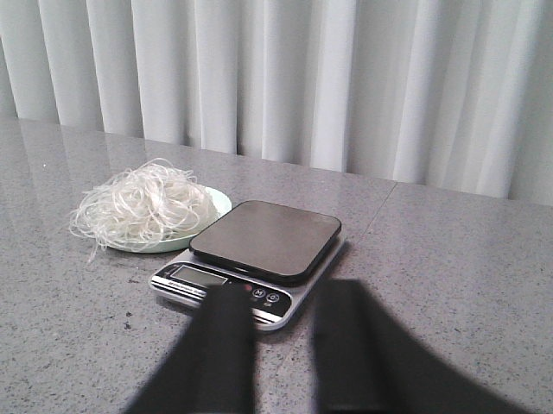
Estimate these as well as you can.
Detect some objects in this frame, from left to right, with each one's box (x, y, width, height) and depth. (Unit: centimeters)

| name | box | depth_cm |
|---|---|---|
| white curtain | [0, 0, 553, 204] | 69.6 |
| white noodle pile | [69, 159, 149, 101] | 49.6 |
| green plate | [110, 187, 122, 67] | 60.5 |
| digital kitchen scale | [149, 201, 196, 130] | 44.1 |

